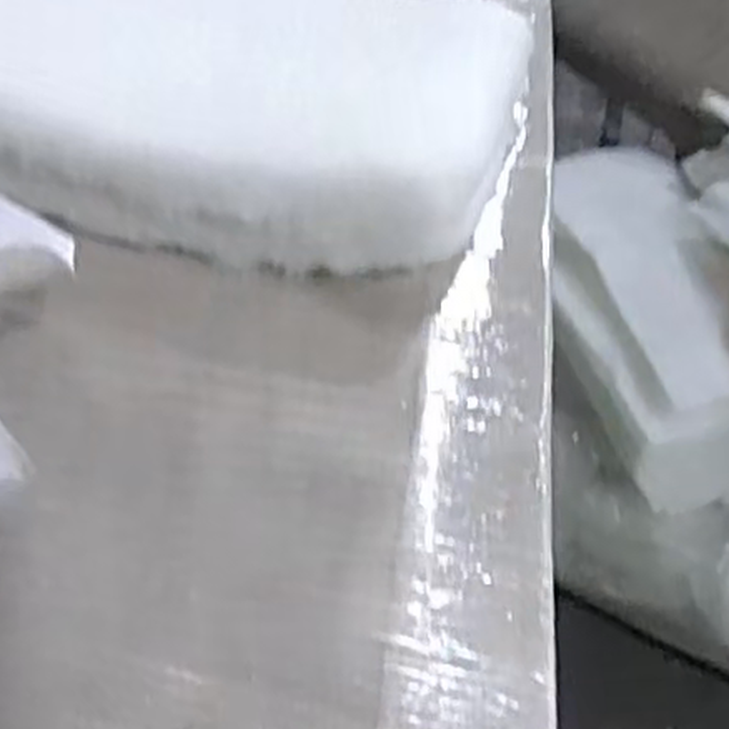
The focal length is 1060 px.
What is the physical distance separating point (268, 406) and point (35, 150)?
25.2cm

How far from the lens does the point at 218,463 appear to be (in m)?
0.72

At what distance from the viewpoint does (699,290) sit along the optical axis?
125.3 cm

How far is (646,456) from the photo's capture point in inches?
45.30

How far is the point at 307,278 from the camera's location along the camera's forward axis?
0.80 metres

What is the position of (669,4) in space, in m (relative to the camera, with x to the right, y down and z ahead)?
(0.435, -0.513, 1.524)

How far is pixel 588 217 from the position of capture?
4.801ft

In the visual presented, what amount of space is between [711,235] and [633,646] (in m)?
0.54

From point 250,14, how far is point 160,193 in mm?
153

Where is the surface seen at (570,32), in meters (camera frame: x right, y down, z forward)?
(0.290, -0.468, 1.504)

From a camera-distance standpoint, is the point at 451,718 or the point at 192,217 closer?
the point at 451,718

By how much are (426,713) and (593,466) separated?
0.70m

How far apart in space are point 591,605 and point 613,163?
0.62 metres

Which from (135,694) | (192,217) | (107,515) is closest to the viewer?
(135,694)

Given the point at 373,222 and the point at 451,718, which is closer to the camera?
the point at 451,718

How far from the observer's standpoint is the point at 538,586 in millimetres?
696

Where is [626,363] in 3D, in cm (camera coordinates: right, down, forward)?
(29.0, -0.1, 117.6)

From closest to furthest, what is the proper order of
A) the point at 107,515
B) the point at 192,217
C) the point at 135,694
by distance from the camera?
the point at 135,694 → the point at 107,515 → the point at 192,217

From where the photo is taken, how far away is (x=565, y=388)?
4.246 feet

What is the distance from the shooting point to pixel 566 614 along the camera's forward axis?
140.9 cm

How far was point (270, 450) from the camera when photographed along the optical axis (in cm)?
72.7

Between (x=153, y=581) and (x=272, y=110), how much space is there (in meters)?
0.34

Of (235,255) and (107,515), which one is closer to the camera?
(107,515)
